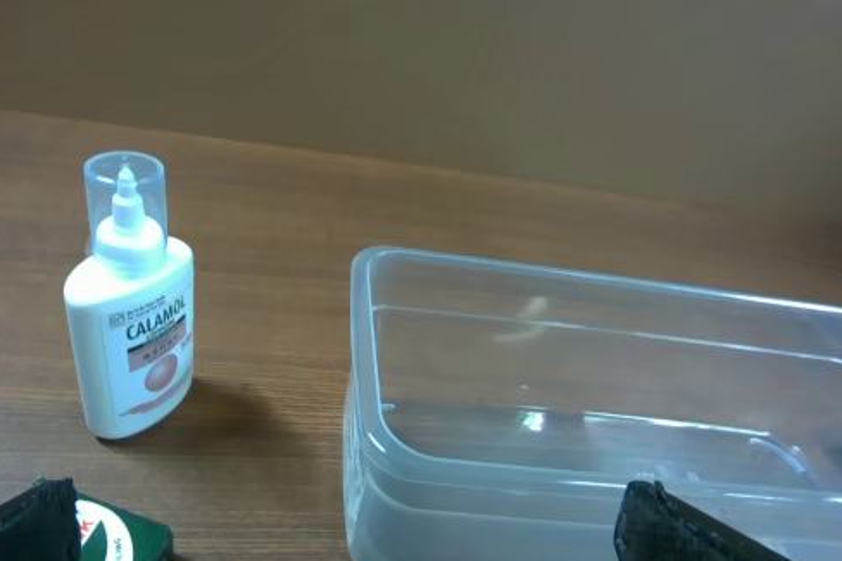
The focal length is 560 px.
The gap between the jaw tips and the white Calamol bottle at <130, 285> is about 0.167 m.
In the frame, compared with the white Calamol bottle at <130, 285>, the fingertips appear lower.
